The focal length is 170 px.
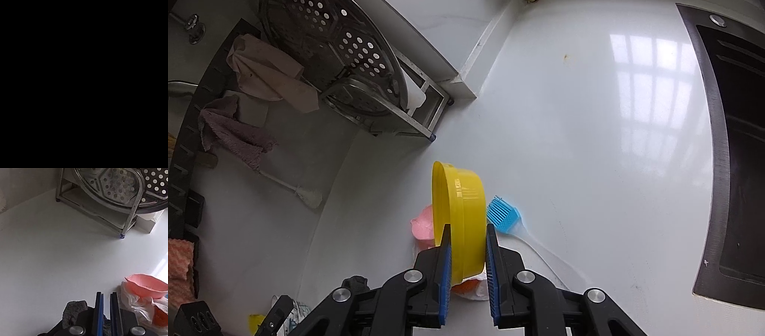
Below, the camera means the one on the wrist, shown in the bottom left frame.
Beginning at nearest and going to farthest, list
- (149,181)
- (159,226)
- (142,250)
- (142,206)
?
(149,181)
(142,206)
(142,250)
(159,226)

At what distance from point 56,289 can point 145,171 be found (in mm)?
287

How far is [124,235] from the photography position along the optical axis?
1.321 feet

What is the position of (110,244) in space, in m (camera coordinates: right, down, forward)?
(0.061, -0.018, 0.386)

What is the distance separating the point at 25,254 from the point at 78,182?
0.702ft

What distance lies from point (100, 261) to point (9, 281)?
0.179 metres

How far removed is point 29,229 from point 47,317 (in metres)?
0.204

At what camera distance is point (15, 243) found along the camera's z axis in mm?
336

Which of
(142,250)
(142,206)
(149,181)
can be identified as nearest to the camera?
(149,181)

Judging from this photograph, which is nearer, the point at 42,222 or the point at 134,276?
the point at 134,276

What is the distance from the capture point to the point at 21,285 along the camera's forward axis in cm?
27.7

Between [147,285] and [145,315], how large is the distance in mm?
80

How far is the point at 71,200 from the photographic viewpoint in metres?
0.440

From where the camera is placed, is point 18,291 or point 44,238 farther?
point 44,238

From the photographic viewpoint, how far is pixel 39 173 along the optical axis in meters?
0.364

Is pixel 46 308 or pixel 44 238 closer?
pixel 46 308

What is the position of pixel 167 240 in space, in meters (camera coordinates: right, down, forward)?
(0.233, -0.033, 0.440)

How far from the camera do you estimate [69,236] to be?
0.380 meters

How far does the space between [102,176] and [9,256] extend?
26.4 centimetres

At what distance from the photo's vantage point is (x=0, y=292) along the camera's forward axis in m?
0.259

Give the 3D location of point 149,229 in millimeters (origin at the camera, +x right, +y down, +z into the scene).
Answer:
(176, -61, 439)

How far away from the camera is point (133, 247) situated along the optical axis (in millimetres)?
391

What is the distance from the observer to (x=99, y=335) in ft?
0.243
